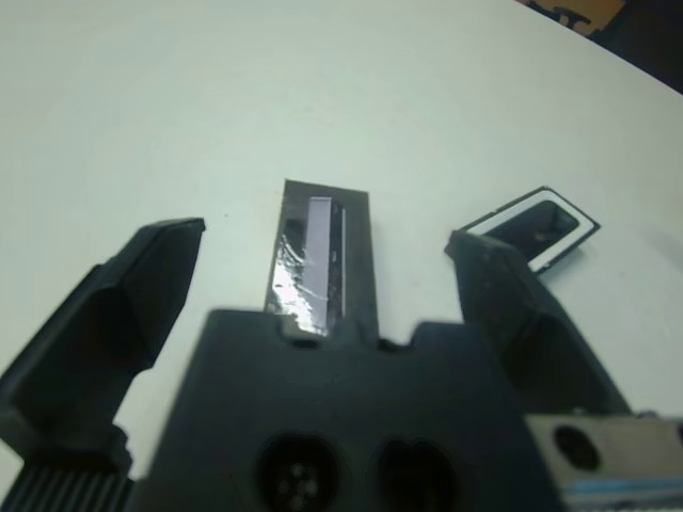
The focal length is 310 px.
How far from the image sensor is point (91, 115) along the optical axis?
25.2cm

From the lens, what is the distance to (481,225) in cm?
20.0

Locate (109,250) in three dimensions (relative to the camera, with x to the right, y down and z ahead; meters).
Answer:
(-0.120, -0.004, 0.177)

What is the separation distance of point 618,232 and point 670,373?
123 millimetres

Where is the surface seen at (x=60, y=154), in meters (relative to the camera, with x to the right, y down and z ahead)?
(-0.186, -0.073, 0.221)

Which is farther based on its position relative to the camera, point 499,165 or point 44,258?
point 499,165

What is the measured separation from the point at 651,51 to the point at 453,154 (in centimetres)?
119.8

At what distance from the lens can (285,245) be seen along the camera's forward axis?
16.5 centimetres

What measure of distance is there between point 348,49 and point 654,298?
41.3 cm

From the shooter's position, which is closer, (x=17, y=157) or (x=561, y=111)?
(x=17, y=157)

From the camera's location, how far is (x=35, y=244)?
17.3 cm

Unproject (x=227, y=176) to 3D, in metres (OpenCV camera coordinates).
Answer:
(-0.069, -0.059, 0.229)

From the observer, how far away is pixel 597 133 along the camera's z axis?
367 millimetres

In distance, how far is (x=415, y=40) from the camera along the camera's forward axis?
475 mm

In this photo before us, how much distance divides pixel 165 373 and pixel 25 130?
0.761ft

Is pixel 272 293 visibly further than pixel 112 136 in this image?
No

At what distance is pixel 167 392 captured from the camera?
0.14 m

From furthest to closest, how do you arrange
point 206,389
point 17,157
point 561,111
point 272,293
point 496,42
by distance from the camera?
point 496,42, point 561,111, point 17,157, point 272,293, point 206,389

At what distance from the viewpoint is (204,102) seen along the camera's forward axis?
28.7 cm

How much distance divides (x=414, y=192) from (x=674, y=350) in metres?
0.19

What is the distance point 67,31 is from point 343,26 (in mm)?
351

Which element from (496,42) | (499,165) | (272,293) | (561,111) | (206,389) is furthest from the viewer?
(496,42)

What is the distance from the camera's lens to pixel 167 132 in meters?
0.25
